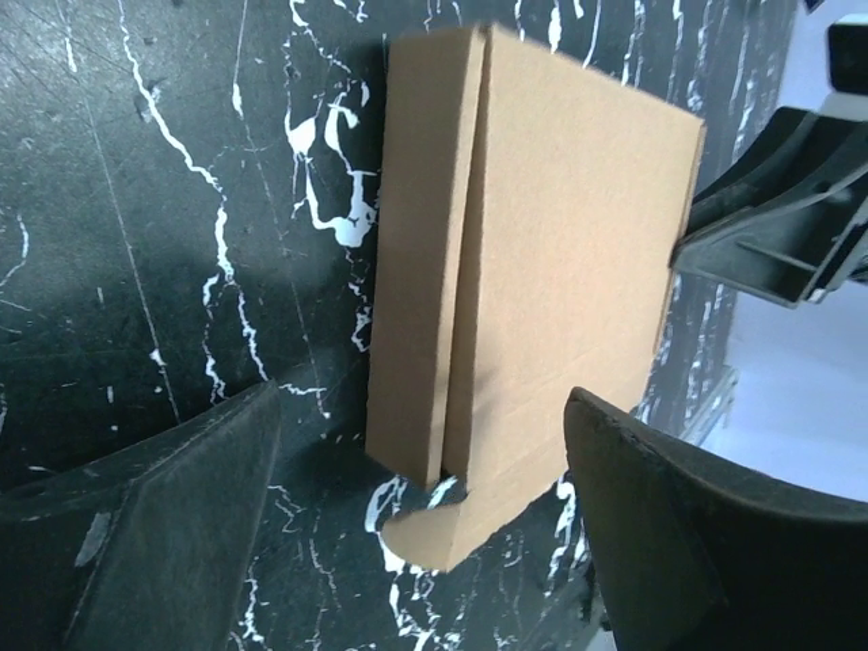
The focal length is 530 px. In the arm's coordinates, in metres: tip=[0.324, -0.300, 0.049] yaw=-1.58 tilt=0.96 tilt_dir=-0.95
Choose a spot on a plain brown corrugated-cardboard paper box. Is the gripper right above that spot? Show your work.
Plain brown corrugated-cardboard paper box: at (537, 176)
Where the gripper would land: (342, 364)
Gap right in the picture ~ 0.047 m
Gap up in the picture ~ 0.056 m
Picture right, in the arm's axes = (cos(yaw), sin(yaw)) = (cos(-1.58), sin(-1.58)) = (-0.009, -1.000)
Picture up, in the arm's axes = (-sin(yaw), cos(yaw)) = (1.000, -0.009)
Move = gap right * picture right + gap up * picture up = 0.047 * (-0.009, -1.000) + 0.056 * (1.000, -0.009) = (0.056, -0.048) m
Goal = tip + move = (0.324, -0.300) + (0.056, -0.048) = (0.380, -0.348) m
Length of the move = sqrt(0.056**2 + (-0.048)**2) = 0.074 m
Lined up (within 0.02 m)? 0.074 >= 0.02, so no
